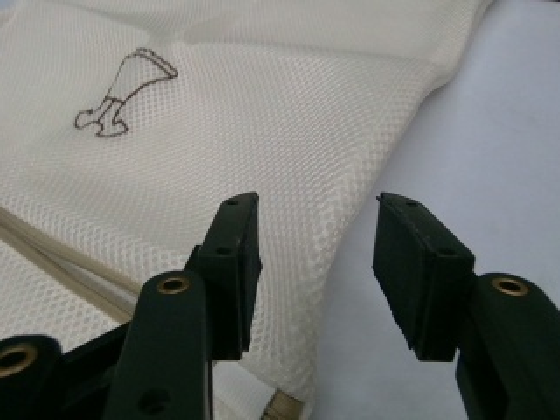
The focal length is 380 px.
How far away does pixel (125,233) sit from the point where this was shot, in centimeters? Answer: 17.4 cm
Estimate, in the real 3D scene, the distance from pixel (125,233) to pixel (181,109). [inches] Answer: 4.2 in
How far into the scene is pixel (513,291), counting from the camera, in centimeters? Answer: 7.0 cm
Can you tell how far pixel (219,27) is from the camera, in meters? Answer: 0.310 m
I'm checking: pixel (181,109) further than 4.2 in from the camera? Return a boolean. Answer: true
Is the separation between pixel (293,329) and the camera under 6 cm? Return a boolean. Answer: false
